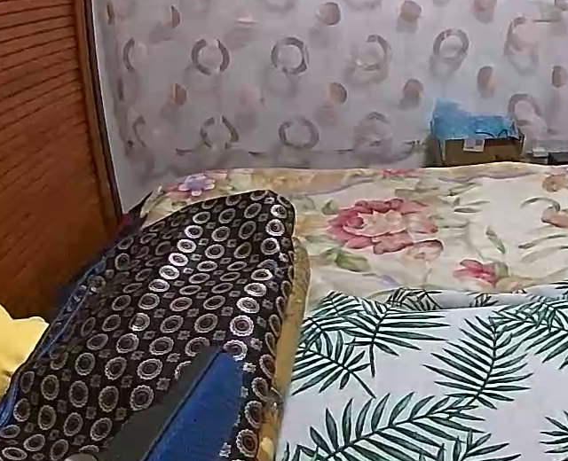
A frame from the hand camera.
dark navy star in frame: false
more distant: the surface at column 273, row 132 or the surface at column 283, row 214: surface at column 273, row 132
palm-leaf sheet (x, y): column 491, row 457
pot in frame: false
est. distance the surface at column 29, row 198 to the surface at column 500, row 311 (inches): 35.5
